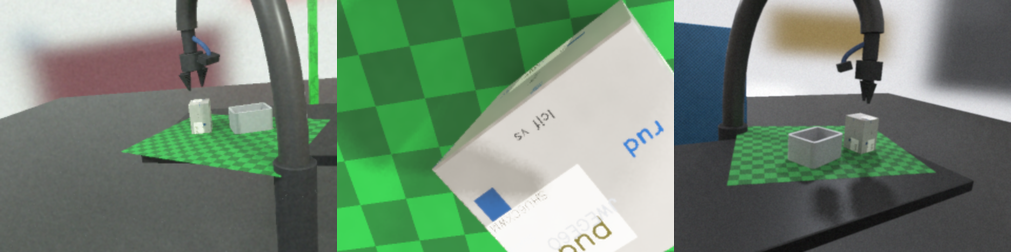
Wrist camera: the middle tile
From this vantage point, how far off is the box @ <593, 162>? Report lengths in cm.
13.1 centimeters

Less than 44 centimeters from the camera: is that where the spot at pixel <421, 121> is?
yes

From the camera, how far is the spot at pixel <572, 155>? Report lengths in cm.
13.1 centimeters

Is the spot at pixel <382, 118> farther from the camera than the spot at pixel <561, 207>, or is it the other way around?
the spot at pixel <382, 118>

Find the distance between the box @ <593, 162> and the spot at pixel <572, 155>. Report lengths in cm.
0.6 centimeters

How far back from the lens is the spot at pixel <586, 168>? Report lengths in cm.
13.2 centimeters

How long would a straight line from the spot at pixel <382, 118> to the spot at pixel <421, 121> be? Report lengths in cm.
2.0 centimeters

